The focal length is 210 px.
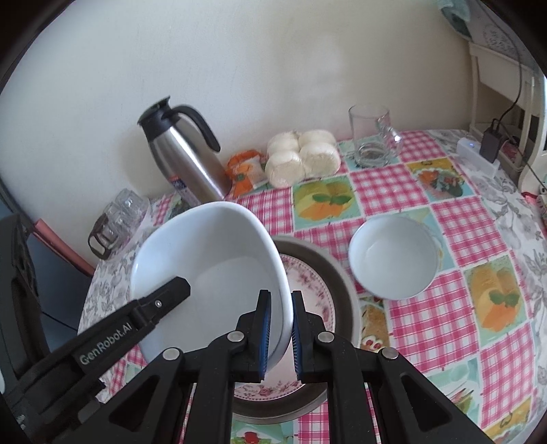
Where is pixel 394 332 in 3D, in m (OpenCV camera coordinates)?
(0.143, 0.112, 0.210)

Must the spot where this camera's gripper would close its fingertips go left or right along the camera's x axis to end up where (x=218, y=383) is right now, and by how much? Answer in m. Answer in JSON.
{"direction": "left", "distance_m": 0.019}

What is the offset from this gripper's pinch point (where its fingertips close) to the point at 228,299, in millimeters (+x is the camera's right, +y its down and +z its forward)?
(-39, 10, 30)

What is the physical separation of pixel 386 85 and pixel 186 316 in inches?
23.35

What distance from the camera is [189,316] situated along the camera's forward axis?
0.490 ft

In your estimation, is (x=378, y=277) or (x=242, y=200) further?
(x=242, y=200)

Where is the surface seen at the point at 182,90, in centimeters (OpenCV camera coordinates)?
(-23.5, -37.1, 38.0)

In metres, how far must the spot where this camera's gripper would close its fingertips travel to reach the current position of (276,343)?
0.03

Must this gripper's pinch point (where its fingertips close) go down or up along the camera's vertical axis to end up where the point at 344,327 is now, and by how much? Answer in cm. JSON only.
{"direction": "down", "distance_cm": 4.9}

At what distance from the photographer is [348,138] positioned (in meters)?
0.46

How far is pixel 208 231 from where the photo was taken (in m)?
0.14

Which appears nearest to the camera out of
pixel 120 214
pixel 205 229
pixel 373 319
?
pixel 205 229

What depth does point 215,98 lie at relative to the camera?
0.41m

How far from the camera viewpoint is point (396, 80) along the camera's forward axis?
33.9 centimetres

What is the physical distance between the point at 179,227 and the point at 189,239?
13 mm

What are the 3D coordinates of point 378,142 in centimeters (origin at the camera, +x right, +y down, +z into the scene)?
(18.8, -18.2, 32.5)

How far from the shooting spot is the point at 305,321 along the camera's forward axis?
89mm

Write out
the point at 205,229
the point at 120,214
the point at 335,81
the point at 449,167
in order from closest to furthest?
the point at 205,229 → the point at 449,167 → the point at 335,81 → the point at 120,214

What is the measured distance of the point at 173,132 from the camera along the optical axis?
342 mm

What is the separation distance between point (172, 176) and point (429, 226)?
496 mm

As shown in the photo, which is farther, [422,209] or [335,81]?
[335,81]

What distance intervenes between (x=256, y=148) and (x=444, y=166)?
46.8 cm

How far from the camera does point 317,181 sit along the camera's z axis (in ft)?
1.31

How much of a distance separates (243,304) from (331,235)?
20.8 centimetres

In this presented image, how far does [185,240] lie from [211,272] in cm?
3.7

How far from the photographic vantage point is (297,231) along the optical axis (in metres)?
0.35

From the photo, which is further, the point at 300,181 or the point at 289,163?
the point at 300,181
